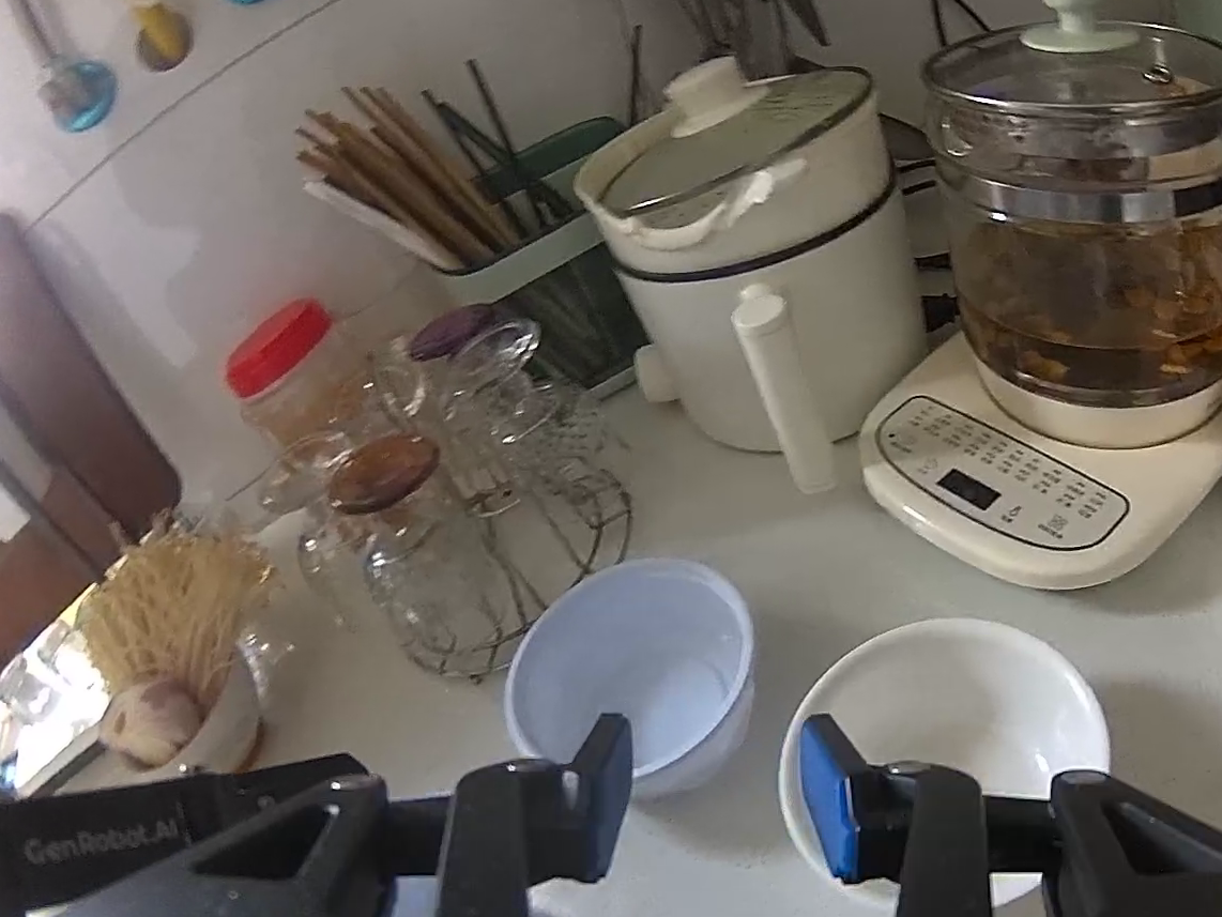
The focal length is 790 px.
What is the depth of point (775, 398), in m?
0.370
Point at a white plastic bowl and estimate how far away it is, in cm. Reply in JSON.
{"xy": [648, 641], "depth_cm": 38.7}
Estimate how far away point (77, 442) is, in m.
0.454
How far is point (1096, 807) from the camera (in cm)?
7.8
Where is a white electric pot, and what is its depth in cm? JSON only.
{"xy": [750, 212], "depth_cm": 35.0}
